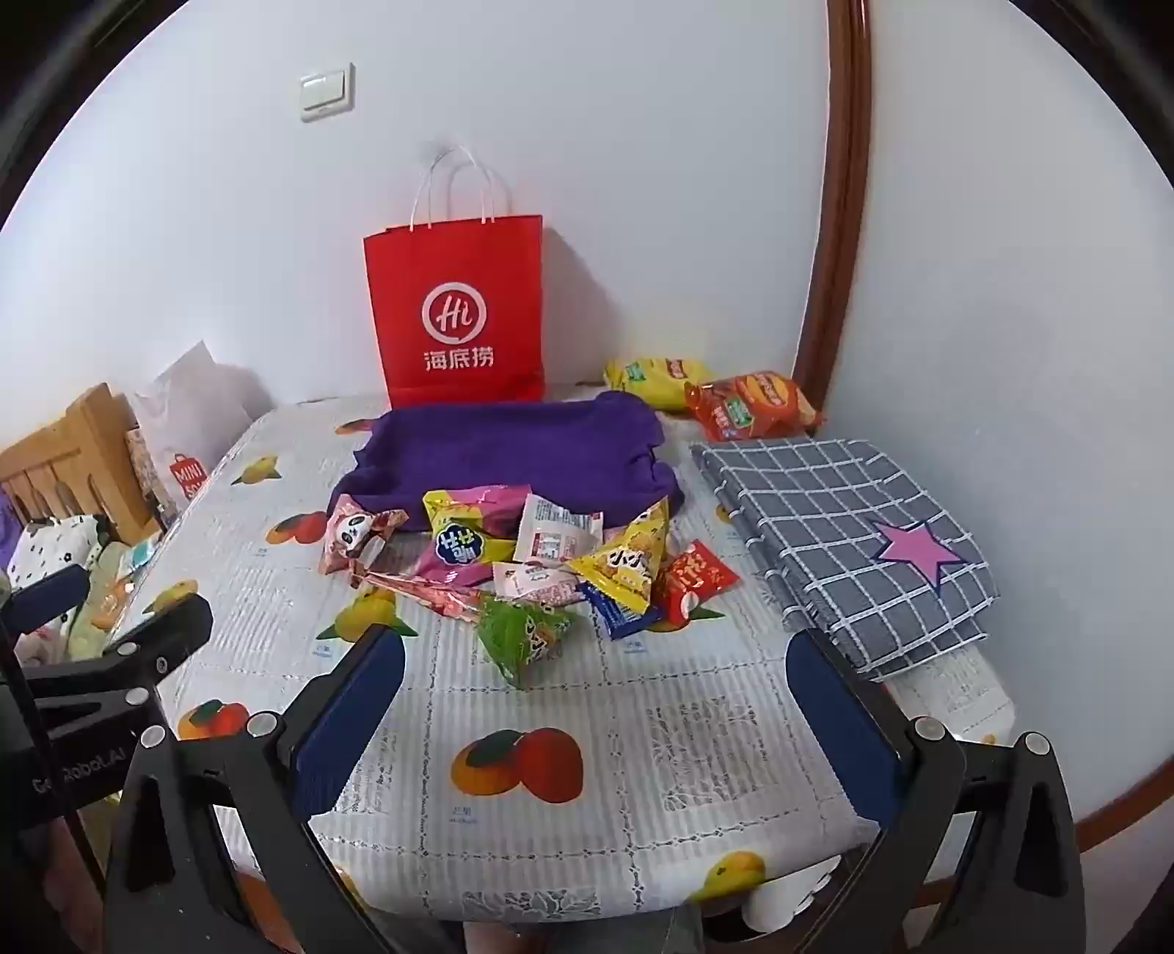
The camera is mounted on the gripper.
Along the camera's depth axis, the yellow chip bag seen at [625, 568] relative to the red paper bag seen at [454, 289] is closer.
In this shot, the vertical image direction of the red packet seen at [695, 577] with respect to the red paper bag seen at [454, 289] is down.
direction to move the red packet to reach the red paper bag seen at [454, 289], left or right: left
